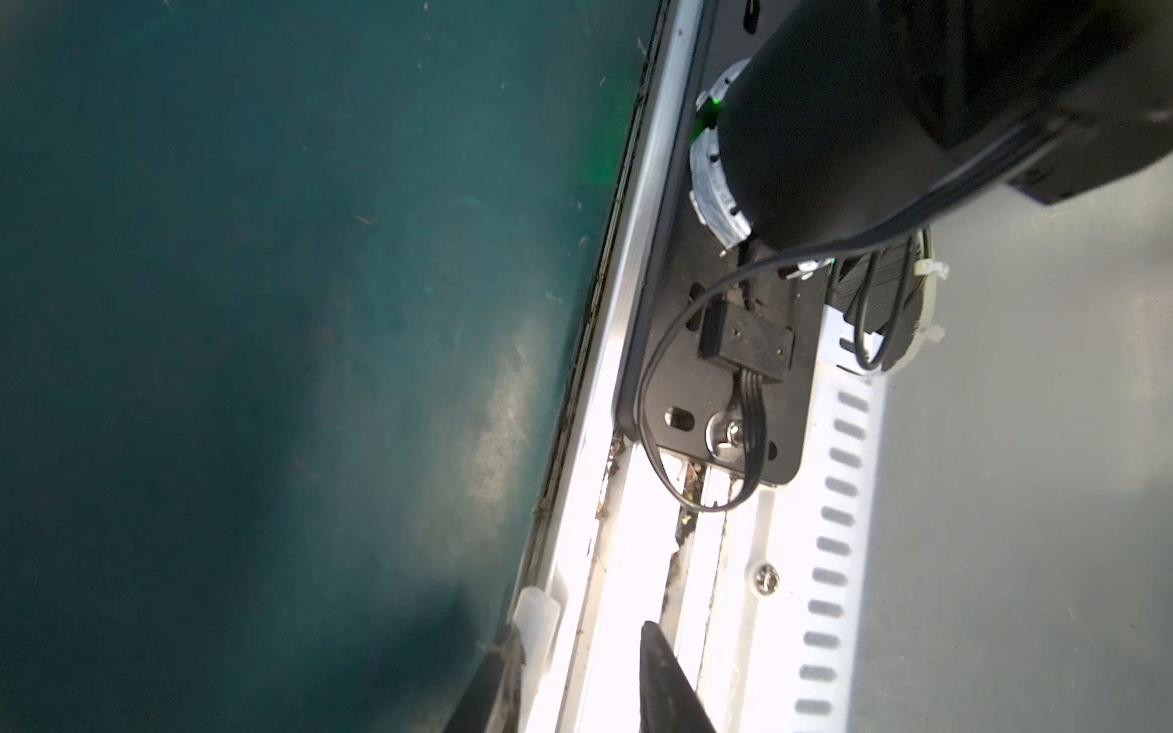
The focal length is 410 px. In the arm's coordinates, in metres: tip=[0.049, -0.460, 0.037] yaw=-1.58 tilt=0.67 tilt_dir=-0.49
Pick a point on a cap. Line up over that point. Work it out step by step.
Cap: pixel (536, 615)
Where the gripper would land: (555, 591)
Error right in the picture ≈ -0.005 m
Error up in the picture ≈ -0.005 m
Picture right, in the arm's axes = (cos(yaw), sin(yaw)) = (cos(-1.58), sin(-1.58)) = (-0.009, -1.000)
Picture up, in the arm's axes = (-sin(yaw), cos(yaw)) = (1.000, -0.009)
Move = error right · picture right + error up · picture up = -0.005 · (-0.009, -1.000) + (-0.005) · (1.000, -0.009) = (-0.005, 0.005) m
New position = tip + move = (0.049, -0.460) + (-0.005, 0.005) = (0.044, -0.455) m
Length of the move = √((-0.005)² + 0.005²) = 0.007 m
Lined up to begin with (within 0.02 m)? 0.007 < 0.02, so yes
